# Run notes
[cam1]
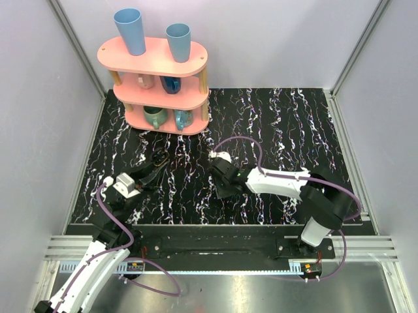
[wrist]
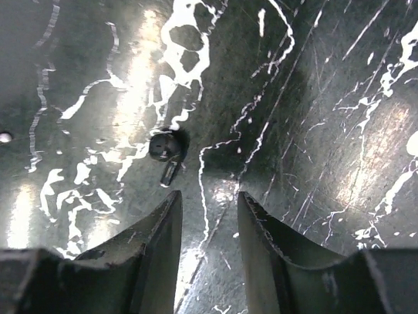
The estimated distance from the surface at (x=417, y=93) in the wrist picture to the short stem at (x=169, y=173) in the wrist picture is 0.129 metres.
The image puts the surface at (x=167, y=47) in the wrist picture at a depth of 0.147 metres.
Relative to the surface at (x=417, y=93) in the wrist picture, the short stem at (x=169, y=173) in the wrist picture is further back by 0.032 metres.
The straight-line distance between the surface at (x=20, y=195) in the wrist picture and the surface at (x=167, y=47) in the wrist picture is 0.134 metres.
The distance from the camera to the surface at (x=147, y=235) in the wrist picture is 0.091 metres.
